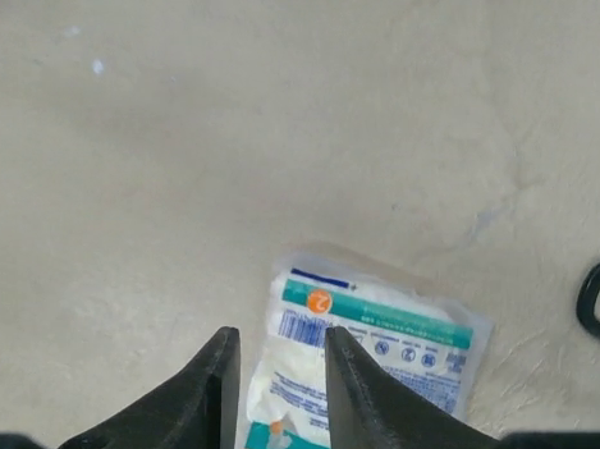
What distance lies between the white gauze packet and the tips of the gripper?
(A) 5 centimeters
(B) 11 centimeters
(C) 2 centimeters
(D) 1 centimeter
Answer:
B
